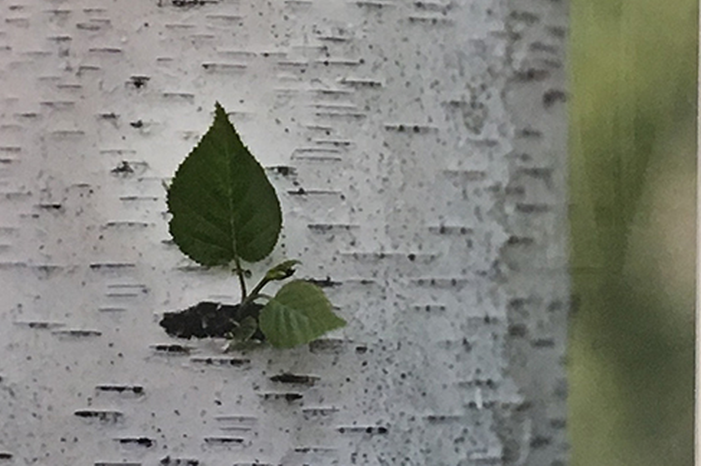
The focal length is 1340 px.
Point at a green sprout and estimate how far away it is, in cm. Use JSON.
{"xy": [242, 235], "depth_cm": 39.4}
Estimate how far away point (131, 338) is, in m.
0.40
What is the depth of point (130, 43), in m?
0.40
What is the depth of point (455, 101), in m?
0.42
